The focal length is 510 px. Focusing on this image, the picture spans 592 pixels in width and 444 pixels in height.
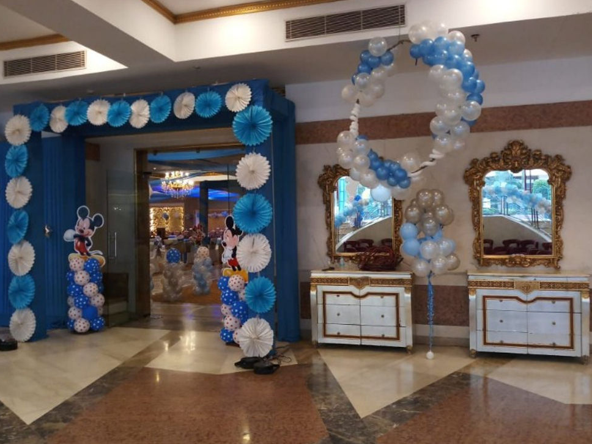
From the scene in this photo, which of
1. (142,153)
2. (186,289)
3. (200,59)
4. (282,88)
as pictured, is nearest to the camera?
(200,59)

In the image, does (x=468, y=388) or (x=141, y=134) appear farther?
(x=141, y=134)

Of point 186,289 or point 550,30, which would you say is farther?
point 186,289

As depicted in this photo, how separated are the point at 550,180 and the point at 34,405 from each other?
5433mm

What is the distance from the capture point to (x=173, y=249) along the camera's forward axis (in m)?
8.80

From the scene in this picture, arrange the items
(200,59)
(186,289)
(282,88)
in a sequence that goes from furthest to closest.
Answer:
(186,289)
(282,88)
(200,59)

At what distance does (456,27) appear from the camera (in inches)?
180

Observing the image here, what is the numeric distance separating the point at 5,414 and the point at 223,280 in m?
2.55

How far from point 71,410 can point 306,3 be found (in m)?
4.18

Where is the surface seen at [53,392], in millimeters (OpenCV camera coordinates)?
(-2129, 1500, 4447)

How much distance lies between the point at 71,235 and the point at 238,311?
257cm

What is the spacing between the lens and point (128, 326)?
7.04 meters

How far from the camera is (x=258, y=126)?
5113 millimetres

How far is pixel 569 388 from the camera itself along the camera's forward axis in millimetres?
4353

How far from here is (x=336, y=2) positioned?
484 cm

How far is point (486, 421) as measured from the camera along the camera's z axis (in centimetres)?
371

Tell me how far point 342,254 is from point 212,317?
2.59 metres

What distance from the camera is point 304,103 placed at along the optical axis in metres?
6.29

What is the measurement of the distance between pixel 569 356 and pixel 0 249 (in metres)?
7.32

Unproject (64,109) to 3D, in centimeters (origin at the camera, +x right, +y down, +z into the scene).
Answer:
(-276, -135, 603)

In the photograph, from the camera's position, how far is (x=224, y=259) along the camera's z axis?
6.17 m

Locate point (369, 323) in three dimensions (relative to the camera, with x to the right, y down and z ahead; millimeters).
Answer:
(807, 1109, 5552)

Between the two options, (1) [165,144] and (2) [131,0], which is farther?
(1) [165,144]
